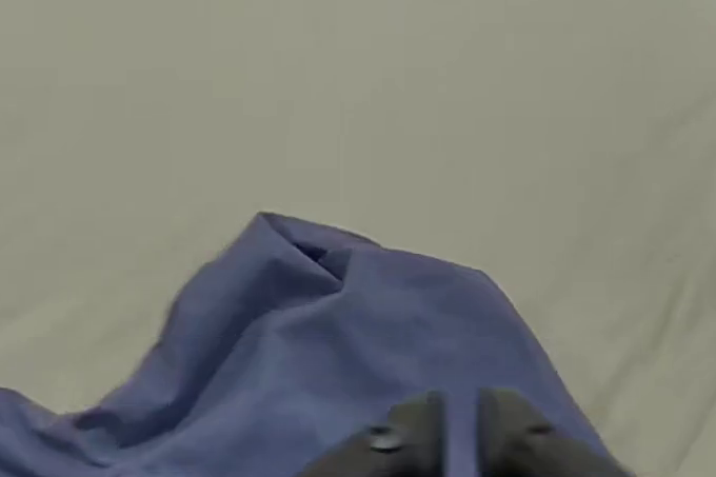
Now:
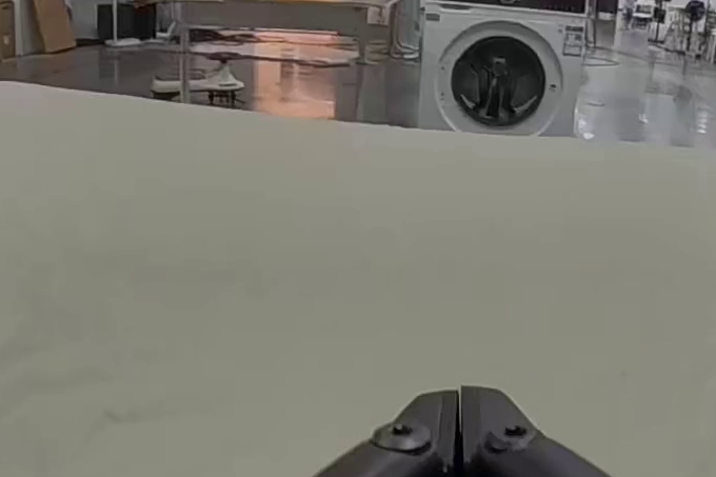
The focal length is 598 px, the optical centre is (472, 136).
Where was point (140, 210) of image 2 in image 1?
out of view
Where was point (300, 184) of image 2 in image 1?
[117, 2]
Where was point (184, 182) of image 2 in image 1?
[0, 25]
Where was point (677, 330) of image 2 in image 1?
[509, 145]
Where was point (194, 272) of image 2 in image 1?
out of view
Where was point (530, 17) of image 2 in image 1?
out of view
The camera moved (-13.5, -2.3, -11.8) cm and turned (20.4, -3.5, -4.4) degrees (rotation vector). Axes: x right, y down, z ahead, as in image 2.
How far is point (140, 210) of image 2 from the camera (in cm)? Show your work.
In image 1: out of view, so can't triangulate
Depth by eye ~ 60.8 cm
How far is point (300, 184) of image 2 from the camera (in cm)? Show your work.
In image 1: (117, 2)
Lens distortion: too large to triangulate
Depth by eye ~ 74.4 cm
